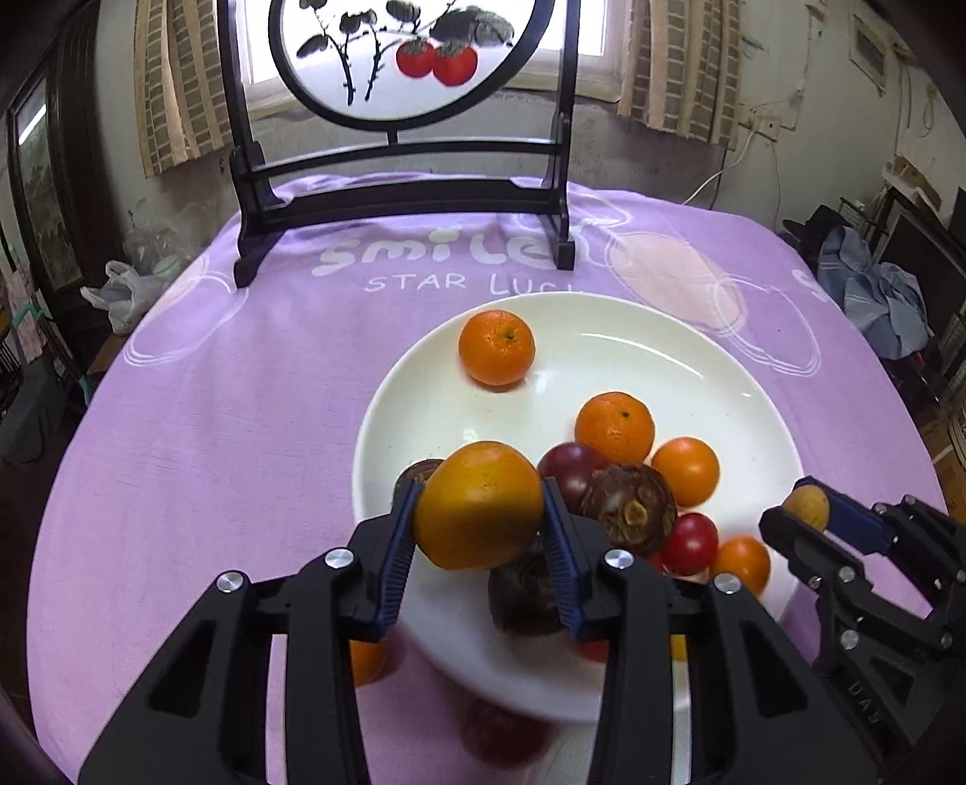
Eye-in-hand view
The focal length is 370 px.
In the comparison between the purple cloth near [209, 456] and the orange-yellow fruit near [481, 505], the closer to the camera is the orange-yellow fruit.
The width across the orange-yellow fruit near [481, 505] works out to 3.7 centimeters.
